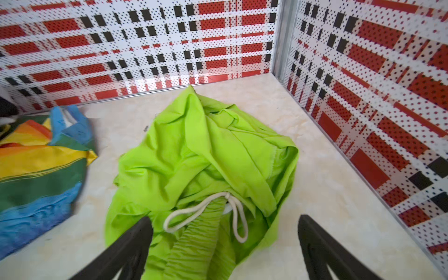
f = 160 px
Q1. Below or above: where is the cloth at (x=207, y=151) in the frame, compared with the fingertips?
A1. The cloth at (x=207, y=151) appears above the fingertips in the frame.

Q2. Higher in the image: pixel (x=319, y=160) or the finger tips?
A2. In the image, pixel (x=319, y=160) appears higher than the finger tips.

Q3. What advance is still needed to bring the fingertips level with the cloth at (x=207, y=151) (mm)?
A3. Roughly 108mm.

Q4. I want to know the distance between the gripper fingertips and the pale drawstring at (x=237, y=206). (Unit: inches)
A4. About 3.9in from the pale drawstring at (x=237, y=206).

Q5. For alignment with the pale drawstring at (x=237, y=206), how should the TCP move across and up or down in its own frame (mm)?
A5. Shift 14mm to the right and 68mm down.

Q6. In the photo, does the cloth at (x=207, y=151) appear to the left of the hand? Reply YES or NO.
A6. YES

